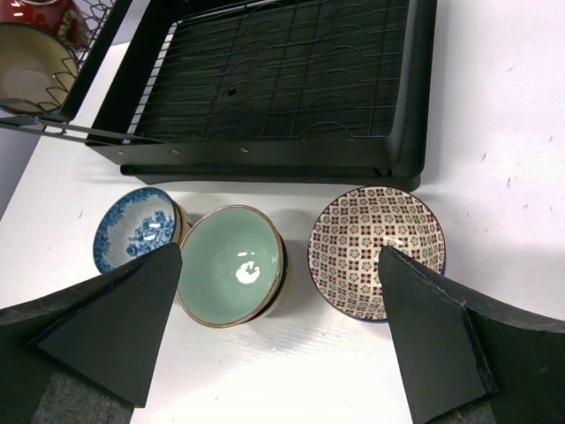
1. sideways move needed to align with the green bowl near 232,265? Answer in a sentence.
The lateral shift required before the jaws line up with the green bowl near 232,265 is 5.8 cm left.
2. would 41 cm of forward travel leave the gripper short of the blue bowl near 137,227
No
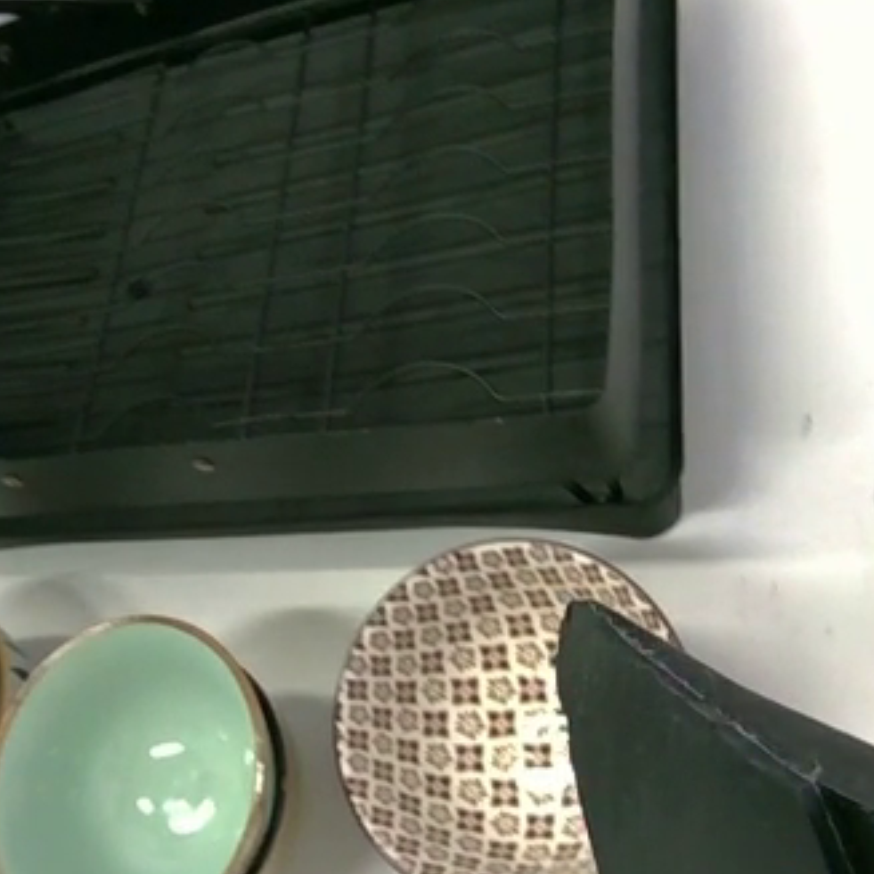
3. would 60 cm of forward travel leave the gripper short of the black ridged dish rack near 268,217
No
